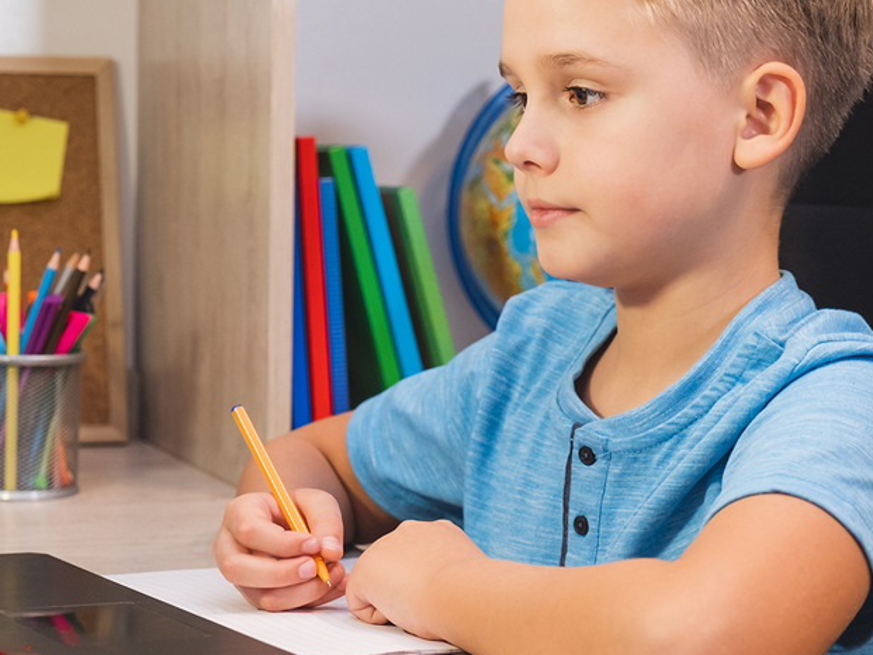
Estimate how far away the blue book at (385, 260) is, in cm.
134.5
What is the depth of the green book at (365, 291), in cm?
134.8
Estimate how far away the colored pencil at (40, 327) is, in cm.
127.1
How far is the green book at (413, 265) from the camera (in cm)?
137.3
